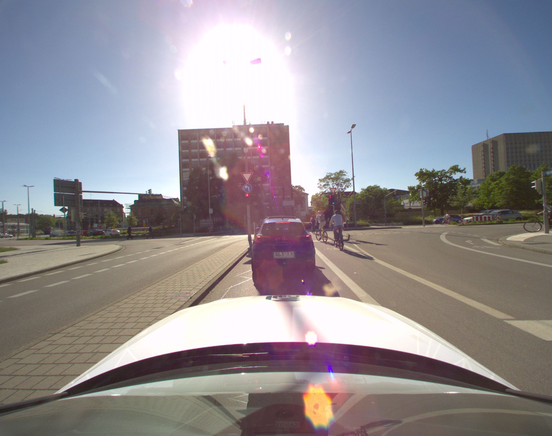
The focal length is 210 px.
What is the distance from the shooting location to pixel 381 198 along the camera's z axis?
40.8 meters

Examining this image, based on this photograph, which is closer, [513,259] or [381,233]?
[513,259]

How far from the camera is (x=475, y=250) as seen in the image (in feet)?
28.0

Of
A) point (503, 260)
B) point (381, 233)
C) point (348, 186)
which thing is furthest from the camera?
point (348, 186)

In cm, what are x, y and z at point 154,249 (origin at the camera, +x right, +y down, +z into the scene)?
(-775, 201, 1281)

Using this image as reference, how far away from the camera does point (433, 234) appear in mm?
14145

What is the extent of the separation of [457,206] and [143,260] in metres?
51.9

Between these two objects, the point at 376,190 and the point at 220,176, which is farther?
the point at 220,176

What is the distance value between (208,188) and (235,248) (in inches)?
1732

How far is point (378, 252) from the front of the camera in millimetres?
8685

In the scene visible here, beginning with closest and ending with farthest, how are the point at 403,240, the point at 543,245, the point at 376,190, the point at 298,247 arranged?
the point at 298,247, the point at 543,245, the point at 403,240, the point at 376,190

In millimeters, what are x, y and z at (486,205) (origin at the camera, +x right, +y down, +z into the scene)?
(45908, -2447, 45802)

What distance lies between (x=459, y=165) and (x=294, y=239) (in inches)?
2230

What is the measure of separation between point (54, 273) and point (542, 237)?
2165 centimetres

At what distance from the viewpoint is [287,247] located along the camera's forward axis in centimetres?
544

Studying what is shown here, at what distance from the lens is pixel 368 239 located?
13209 mm

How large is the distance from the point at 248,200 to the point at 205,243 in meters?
39.6

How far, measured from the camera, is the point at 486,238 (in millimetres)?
11835

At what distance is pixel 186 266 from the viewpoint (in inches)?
260

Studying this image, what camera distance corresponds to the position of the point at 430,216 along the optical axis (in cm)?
4513

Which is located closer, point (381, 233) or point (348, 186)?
point (381, 233)

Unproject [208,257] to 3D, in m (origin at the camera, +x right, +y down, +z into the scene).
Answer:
(-2.70, 1.52, 7.82)

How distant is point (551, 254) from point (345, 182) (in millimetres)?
60354
